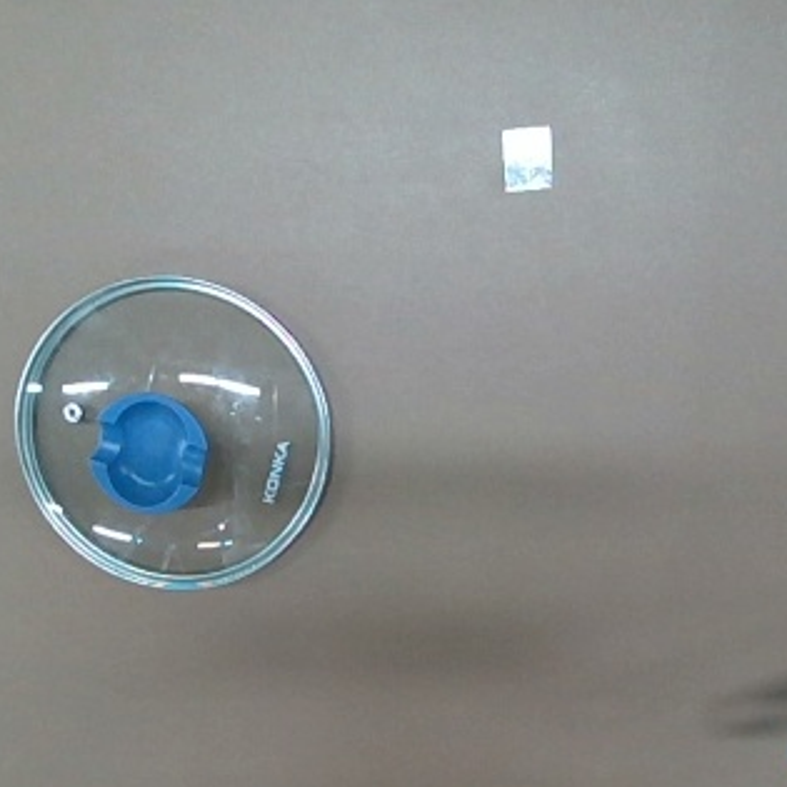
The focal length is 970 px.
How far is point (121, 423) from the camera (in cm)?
49.5
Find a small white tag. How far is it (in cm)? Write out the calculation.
Position in the image: (530, 158)
Opposite edges: (525, 129), (530, 192)
Span in the image = sqrt((530 - 525)**2 + (192 - 129)**2) = 63 px
Actual span ~ 3.1 cm
Distance from the camera = focal length * actual span / span in the image = 970 * 3.1 / 63 = 47.7 cm
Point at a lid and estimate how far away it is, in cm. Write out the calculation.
Position in the image: (176, 468)
Opposite edges: (60, 319), (286, 545)
Span in the image = sqrt((286 - 60)**2 + (545 - 319)**2) = 320 px
Actual span ~ 17.0 cm
Distance from the camera = focal length * actual span / span in the image = 970 * 17.0 / 320 = 51.5 cm
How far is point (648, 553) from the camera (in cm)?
54.7
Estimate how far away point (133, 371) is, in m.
0.519
